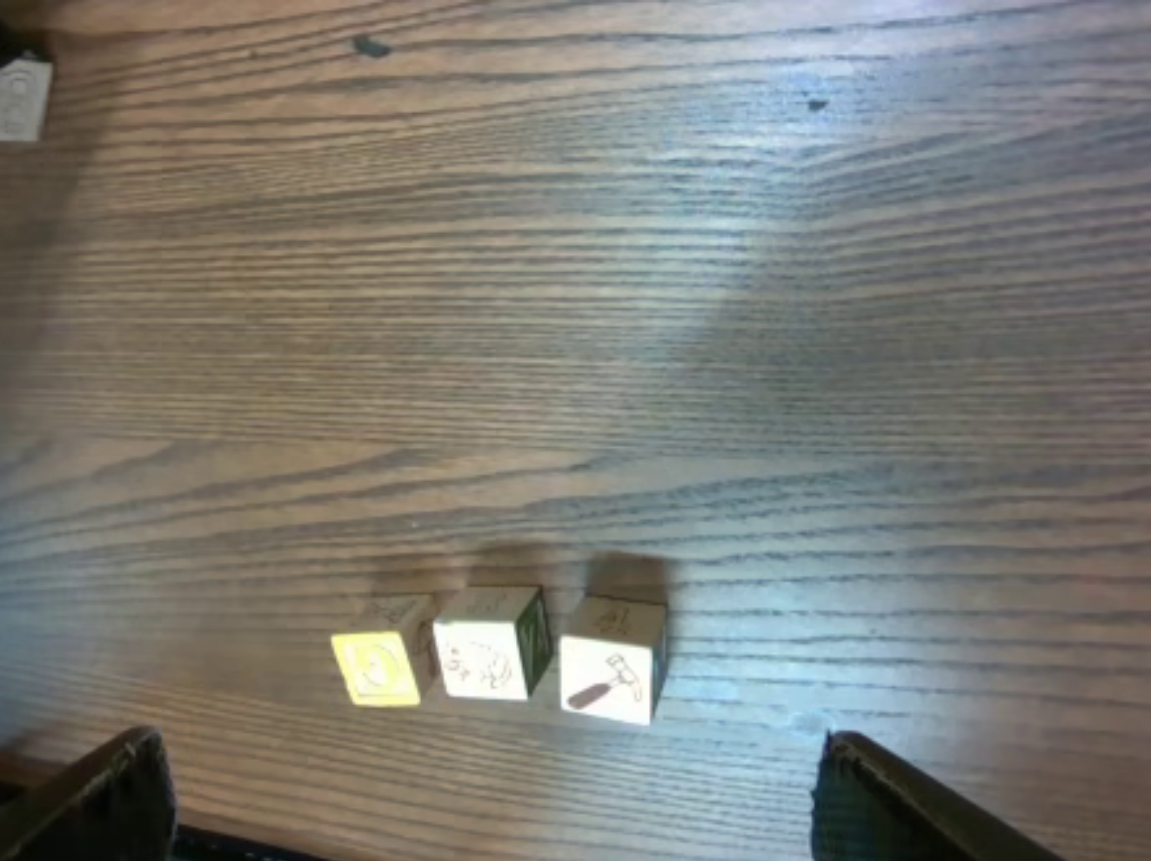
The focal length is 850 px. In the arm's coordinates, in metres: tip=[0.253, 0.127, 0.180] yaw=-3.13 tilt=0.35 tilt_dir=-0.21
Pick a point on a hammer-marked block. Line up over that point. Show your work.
Hammer-marked block: pixel (614, 635)
Where the gripper would land: (698, 381)
Gap right in the picture ≈ -0.016 m
Gap up in the picture ≈ -0.080 m
Picture right, in the arm's axes = (cos(yaw), sin(yaw)) = (cos(-3.13), sin(-3.13)) = (-1.000, -0.012)
Picture up, in the arm's axes = (-sin(yaw), cos(yaw)) = (0.012, -1.000)
Move = gap right × picture right + gap up × picture up = -0.016 × (-1.000, -0.012) + (-0.080) × (0.012, -1.000) = (0.015, 0.080) m
New position = tip + move = (0.253, 0.127) + (0.015, 0.080) = (0.268, 0.207) m
Distance to move = √(0.015² + 0.080²) = 0.081 m
Already lined up (within 0.02 m)? 0.081 ≥ 0.02, so no
